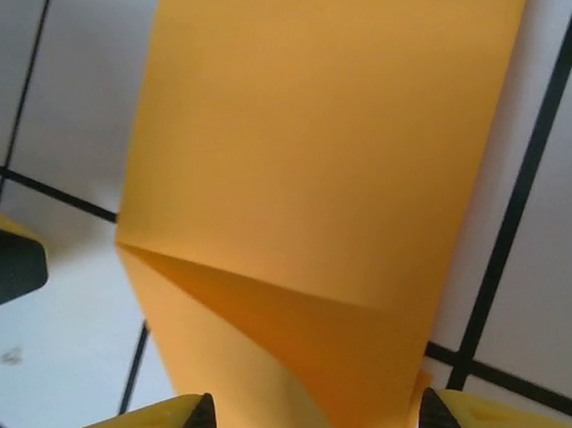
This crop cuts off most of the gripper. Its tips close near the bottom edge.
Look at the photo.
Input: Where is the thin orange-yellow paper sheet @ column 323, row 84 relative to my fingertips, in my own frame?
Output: Right by 0.1 in, up by 2.0 in, forward by 2.8 in
